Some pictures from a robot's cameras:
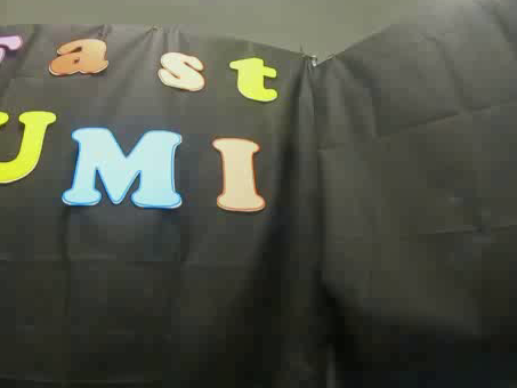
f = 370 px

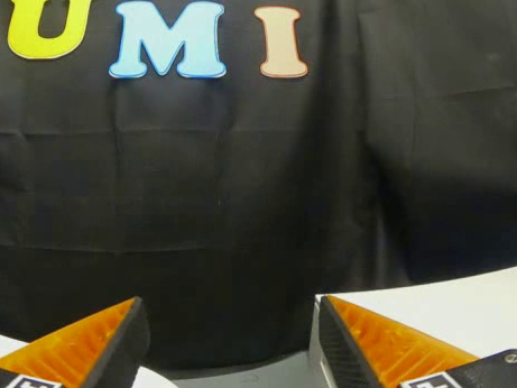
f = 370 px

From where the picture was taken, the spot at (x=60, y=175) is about 37.4in away.
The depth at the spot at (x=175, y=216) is 41.9in.
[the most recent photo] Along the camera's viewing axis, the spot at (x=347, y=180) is 45.4in out.
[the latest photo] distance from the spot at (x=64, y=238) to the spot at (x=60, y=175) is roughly 8.3in
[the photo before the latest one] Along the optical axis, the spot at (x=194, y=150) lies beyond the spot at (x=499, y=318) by 18.5in.
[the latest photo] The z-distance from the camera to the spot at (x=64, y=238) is 38.0in.
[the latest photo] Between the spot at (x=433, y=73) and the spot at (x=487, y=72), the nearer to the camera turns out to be the spot at (x=487, y=72).
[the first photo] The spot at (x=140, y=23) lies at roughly 55.8in from the camera.
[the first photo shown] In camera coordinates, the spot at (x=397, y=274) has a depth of 39.1in.
